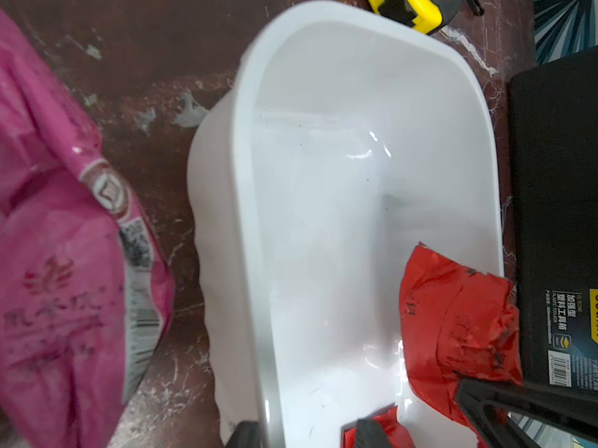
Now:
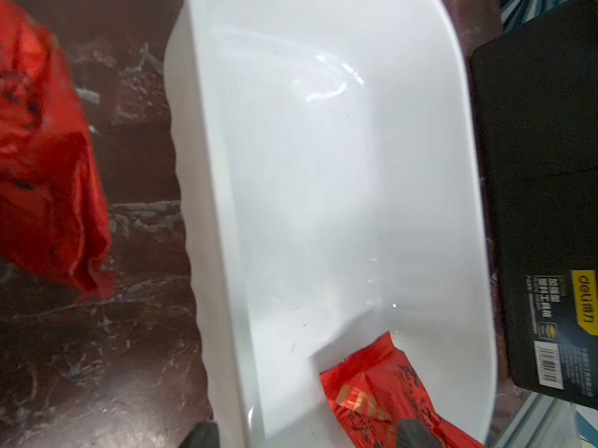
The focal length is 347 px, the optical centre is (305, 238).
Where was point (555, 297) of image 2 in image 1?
[572, 312]
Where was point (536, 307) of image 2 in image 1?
[553, 319]
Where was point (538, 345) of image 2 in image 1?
[552, 354]
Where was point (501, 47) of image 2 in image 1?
[537, 79]
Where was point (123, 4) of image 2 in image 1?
[250, 38]
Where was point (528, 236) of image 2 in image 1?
[551, 254]
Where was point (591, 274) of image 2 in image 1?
out of view
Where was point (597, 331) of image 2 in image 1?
out of view
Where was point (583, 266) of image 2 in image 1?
out of view
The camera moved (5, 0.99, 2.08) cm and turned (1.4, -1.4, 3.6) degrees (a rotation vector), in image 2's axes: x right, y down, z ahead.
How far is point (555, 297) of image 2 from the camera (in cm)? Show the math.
Match in image 1: (572, 312)
Lens distortion: small
With the camera's turn undone = (572, 312) rotated by (-1.4, 1.4, -3.6) degrees = (592, 305)
Disparity in x = 592 − 555 = 37 px
Pixels from centre = 592 − 305 = 287 px
Depth = (focal length × move right − pixels from centre × move ahead) / disparity = (347 × 5 − 287 × 2.08) / 37 = (1735 − 596.96) / 37 = 1138.04 / 37 = 30.8 cm
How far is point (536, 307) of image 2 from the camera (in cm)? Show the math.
Match in image 1: (553, 319)
Lens distortion: small
With the camera's turn undone = (553, 319) rotated by (-1.4, 1.4, -3.6) degrees = (572, 313)
Disparity in x = 572 − 536 = 36 px
Pixels from centre = 572 − 305 = 267 px
Depth = (focal length × move right − pixels from centre × move ahead) / disparity = (347 × 5 − 267 × 2.08) / 36 = (1735 − 555.36) / 36 = 1179.64 / 36 = 32.8 cm
